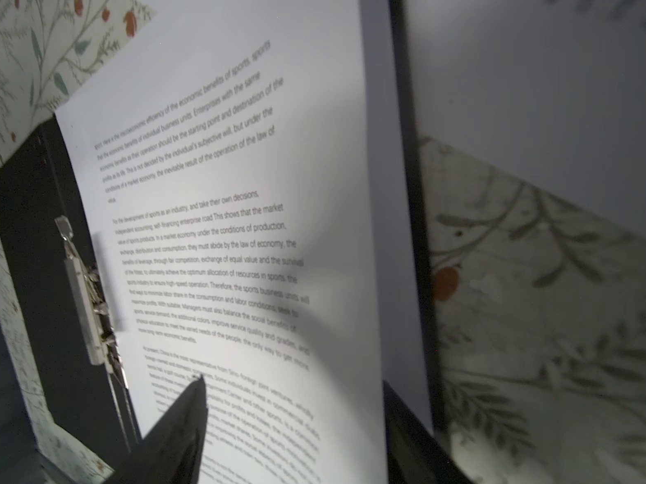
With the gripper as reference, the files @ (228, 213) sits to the left.
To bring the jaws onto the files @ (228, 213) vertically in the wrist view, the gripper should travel forty-two millimetres up.
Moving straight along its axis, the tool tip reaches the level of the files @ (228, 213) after fifty-four millimetres.
